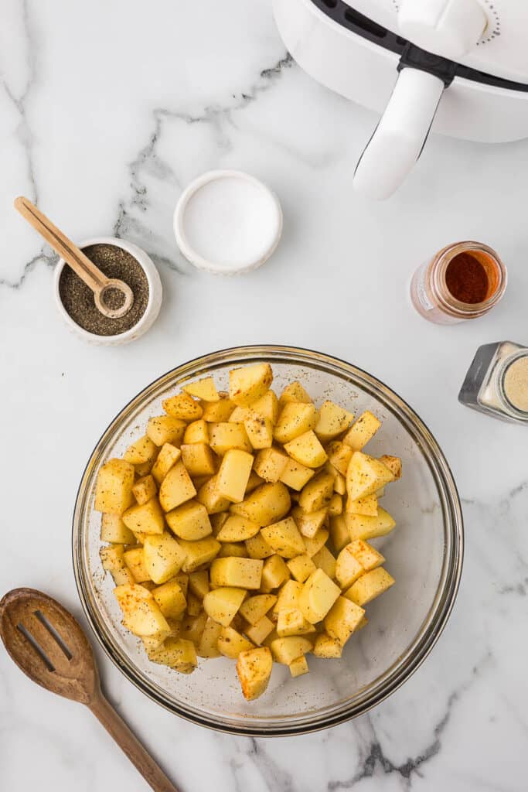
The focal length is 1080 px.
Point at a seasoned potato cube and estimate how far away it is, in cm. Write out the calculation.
Pixel: (265, 503)
Opposite edges: (234, 513), (289, 496)
Size in pixels = sqrt((289 - 234)**2 + (513 - 496)**2) = 58 px
Actual size ~ 3.4 cm
Distance = focal length * actual size / size in pixels = 1080 * 3.4 / 58 = 63.3 cm
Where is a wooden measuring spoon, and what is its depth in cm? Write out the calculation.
Pixel: (77, 261)
Opposite edges: (15, 199), (127, 312)
Size in pixels = sqrt((127 - 15)**2 + (312 - 199)**2) = 159 px
Actual size ~ 10.1 cm
Distance = focal length * actual size / size in pixels = 1080 * 10.1 / 159 = 68.6 cm
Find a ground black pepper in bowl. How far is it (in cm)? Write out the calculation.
Pixel: (85, 295)
Opposite edges: (78, 325), (132, 256)
Size in pixels = sqrt((132 - 78)**2 + (325 - 256)**2) = 88 px
Actual size ~ 5.7 cm
Distance = focal length * actual size / size in pixels = 1080 * 5.7 / 88 = 70.0 cm
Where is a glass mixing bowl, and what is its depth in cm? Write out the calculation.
Pixel: (386, 616)
Opposite edges: (161, 704), (427, 431)
Size in pixels = sqrt((427 - 161)**2 + (704 - 431)**2) = 381 px
Actual size ~ 23.9 cm
Distance = focal length * actual size / size in pixels = 1080 * 23.9 / 381 = 67.7 cm
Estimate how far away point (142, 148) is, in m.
0.718
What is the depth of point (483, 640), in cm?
71.3
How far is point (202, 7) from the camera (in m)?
0.712
